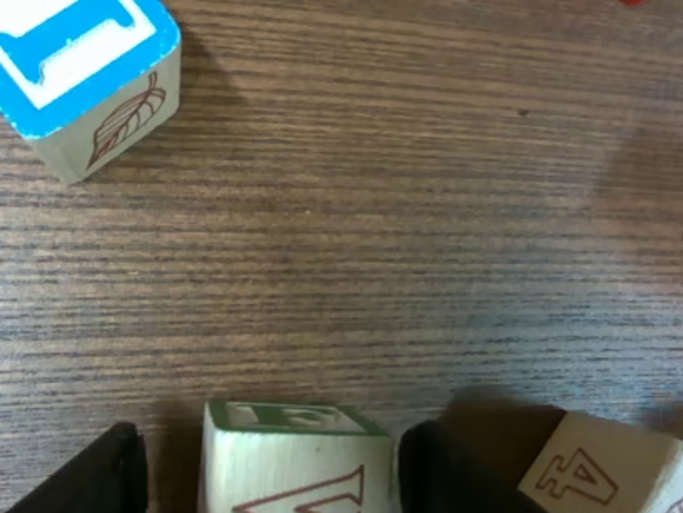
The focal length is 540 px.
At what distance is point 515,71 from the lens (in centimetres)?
14.3

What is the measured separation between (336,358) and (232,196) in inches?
1.69

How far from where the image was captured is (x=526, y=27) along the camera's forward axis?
14.5 centimetres

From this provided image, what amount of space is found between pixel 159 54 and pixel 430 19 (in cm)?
7.8

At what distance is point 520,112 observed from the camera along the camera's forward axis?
0.143 metres

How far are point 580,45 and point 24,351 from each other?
0.154 meters

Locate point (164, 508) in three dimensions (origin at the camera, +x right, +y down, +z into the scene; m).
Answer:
(-0.036, 0.052, 0.107)

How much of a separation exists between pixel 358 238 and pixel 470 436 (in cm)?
5.2

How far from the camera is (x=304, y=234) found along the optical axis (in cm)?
12.2

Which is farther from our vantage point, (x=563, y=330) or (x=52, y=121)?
(x=563, y=330)

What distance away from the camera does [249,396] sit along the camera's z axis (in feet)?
0.371

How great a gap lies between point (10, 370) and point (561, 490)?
11.6 cm

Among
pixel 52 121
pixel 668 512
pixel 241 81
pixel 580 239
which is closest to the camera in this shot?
pixel 52 121

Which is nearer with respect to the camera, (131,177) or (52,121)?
(52,121)

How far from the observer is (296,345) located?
12.0cm

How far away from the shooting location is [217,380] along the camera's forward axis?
11.5 cm

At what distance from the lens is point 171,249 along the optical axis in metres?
0.115

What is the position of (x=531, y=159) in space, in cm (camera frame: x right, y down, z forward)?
(4.7, -2.4, 14.2)

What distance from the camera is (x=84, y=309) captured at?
0.358 ft

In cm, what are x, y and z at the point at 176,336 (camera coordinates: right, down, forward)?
(-3.6, 1.7, 11.4)

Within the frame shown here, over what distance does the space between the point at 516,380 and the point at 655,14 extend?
0.354ft

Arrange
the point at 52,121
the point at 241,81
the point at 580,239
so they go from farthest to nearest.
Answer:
the point at 580,239 → the point at 241,81 → the point at 52,121
